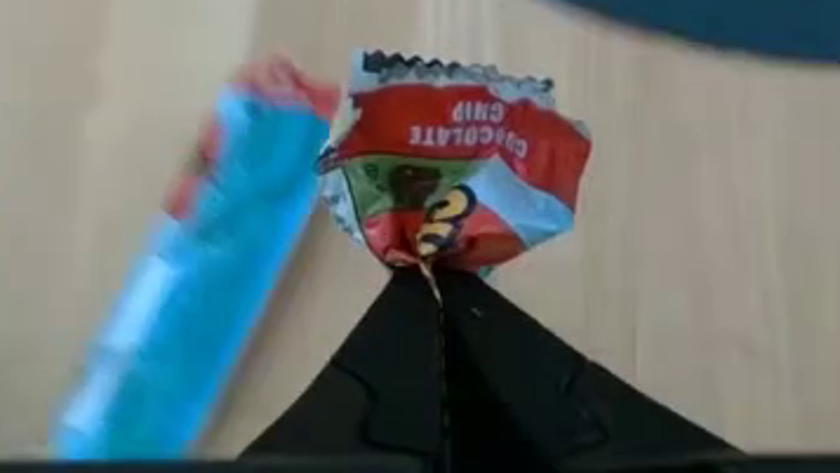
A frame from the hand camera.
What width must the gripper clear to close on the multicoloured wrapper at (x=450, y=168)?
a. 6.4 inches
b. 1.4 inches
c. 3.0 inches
b
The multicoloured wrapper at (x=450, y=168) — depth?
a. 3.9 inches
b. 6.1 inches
a
